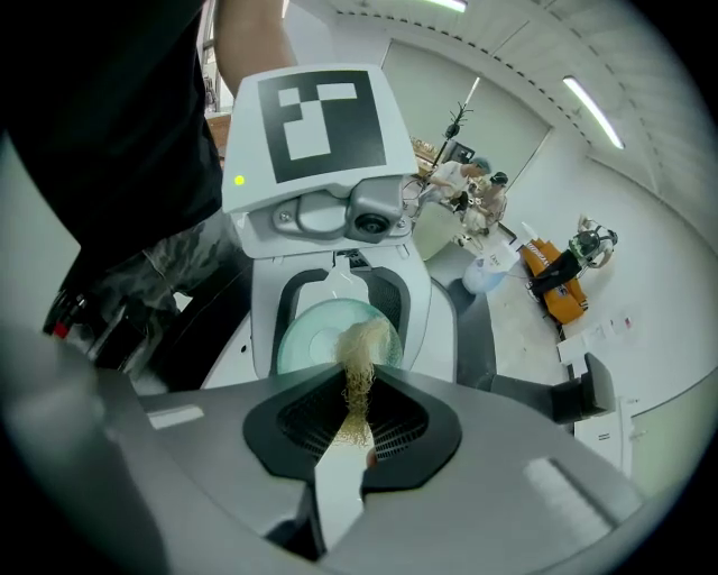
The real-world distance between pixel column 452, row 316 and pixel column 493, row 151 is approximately 425.6 cm.
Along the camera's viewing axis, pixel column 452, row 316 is 29.0 cm out.
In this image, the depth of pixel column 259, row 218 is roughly 10.4 cm.
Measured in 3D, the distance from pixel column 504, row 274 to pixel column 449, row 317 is 13.2 cm.
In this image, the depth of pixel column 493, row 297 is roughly 171.5 cm.
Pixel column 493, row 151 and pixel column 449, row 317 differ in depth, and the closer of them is pixel column 449, row 317.
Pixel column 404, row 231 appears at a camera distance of 11.9 cm.
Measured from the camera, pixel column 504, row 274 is 25.8 cm away.
